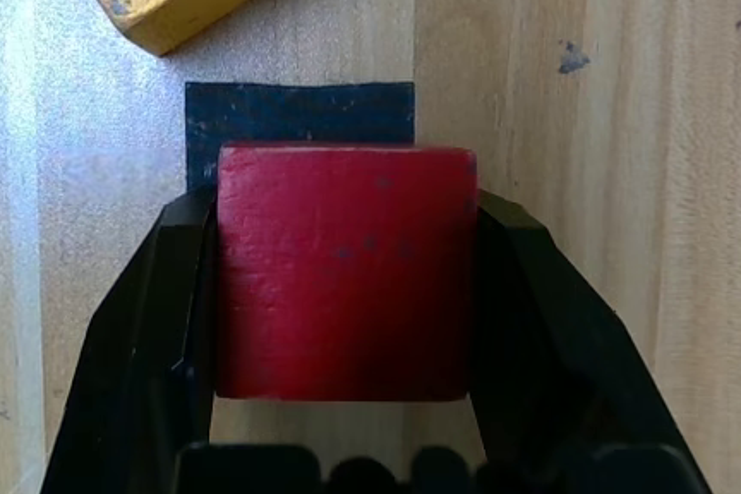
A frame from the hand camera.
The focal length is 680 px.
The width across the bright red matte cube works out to 4.1 cm.
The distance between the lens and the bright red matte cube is 11.0 cm.
